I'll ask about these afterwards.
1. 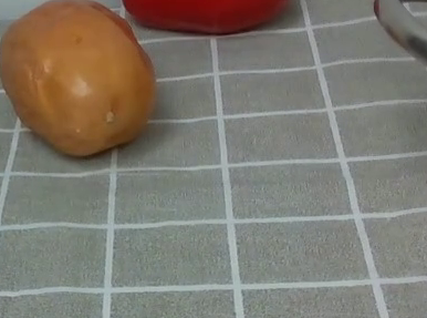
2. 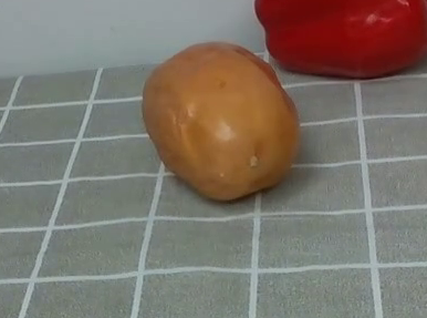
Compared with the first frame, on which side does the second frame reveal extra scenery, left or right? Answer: left
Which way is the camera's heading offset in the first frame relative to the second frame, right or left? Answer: right
